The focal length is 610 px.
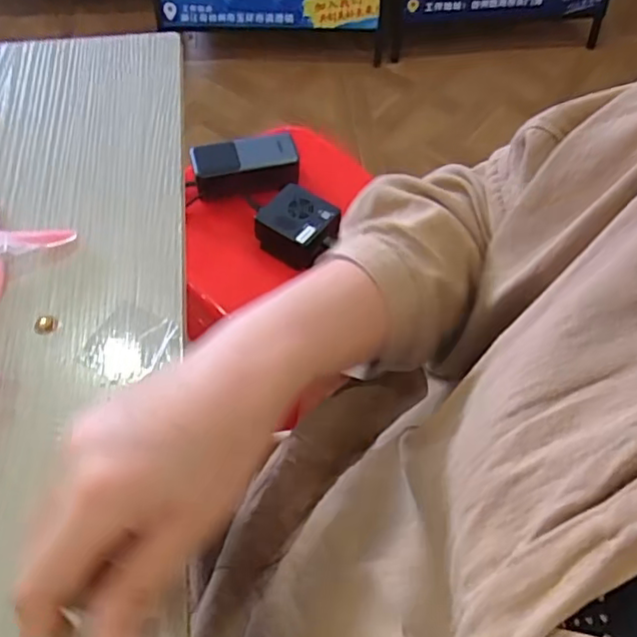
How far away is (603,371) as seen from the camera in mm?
208

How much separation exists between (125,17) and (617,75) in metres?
1.535

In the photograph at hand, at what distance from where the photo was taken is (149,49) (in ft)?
1.505

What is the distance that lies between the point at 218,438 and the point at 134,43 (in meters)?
0.359

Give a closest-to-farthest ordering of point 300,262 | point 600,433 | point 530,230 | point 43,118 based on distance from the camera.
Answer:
point 600,433 → point 530,230 → point 43,118 → point 300,262

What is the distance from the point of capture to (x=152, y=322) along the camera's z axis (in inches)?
13.25

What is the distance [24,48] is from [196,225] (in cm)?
27.8

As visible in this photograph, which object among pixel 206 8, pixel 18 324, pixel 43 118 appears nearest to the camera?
pixel 18 324

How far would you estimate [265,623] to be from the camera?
341 mm

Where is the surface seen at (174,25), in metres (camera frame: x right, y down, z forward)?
(-0.367, -0.748, 1.549)

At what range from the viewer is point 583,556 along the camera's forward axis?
177 mm

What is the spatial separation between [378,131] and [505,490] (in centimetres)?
148.9

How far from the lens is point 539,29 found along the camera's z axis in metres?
1.775

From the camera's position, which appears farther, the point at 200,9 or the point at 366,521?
the point at 200,9

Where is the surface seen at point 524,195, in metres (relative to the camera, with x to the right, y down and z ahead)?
(0.102, -0.061, 0.301)

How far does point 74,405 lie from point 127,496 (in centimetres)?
11.4

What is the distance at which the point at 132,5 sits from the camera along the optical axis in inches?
70.43

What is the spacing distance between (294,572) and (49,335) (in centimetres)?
19.5

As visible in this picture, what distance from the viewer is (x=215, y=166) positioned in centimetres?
70.5

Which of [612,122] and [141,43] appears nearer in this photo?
[612,122]

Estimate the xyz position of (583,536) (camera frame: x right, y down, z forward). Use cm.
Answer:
(7.8, 6.5, 18.0)

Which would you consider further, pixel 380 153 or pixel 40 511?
pixel 380 153

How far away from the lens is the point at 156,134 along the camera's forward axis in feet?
1.361
